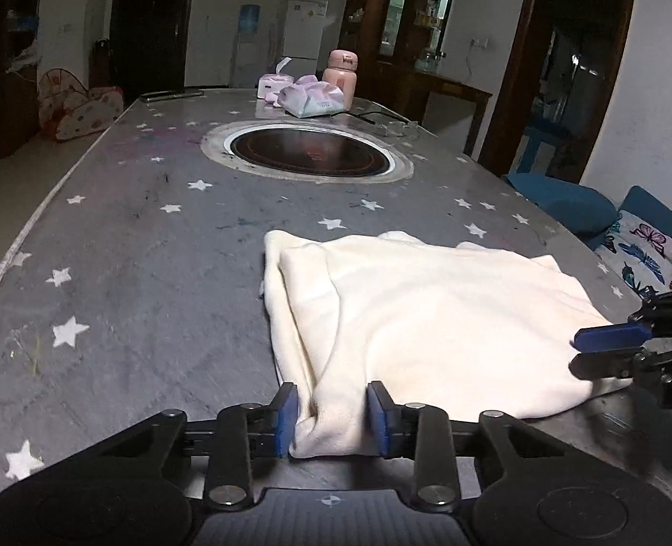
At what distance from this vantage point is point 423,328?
195mm

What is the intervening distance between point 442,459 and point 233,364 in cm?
14.0

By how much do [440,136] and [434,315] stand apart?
10.090 ft

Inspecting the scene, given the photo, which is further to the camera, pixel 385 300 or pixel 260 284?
pixel 260 284

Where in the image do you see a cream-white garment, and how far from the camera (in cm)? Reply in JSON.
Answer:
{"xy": [427, 322], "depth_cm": 19.8}

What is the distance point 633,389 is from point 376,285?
0.245 metres

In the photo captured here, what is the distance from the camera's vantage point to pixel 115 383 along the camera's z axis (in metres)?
0.156

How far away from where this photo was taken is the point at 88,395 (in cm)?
14.6

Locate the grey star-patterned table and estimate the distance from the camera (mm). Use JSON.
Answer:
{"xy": [136, 279], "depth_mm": 224}

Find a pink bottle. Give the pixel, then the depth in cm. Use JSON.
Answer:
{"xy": [340, 74], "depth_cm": 74.4}

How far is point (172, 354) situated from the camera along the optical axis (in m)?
0.181

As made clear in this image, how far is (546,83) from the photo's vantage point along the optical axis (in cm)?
286.0

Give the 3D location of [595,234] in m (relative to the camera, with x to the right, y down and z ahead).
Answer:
(1.185, -0.205, 1.326)

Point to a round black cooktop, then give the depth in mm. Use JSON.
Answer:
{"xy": [306, 151], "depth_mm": 513}

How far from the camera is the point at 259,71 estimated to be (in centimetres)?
413.4

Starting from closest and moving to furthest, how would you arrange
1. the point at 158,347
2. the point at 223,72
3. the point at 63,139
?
the point at 158,347 → the point at 63,139 → the point at 223,72

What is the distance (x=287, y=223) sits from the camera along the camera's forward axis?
0.315 m

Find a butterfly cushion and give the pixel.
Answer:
(654,250)

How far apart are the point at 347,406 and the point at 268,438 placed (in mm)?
55

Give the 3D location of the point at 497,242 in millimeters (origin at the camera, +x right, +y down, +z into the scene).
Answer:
(178, -36, 368)

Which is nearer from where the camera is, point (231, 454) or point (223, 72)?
point (231, 454)

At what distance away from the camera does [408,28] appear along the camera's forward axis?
10.173 feet
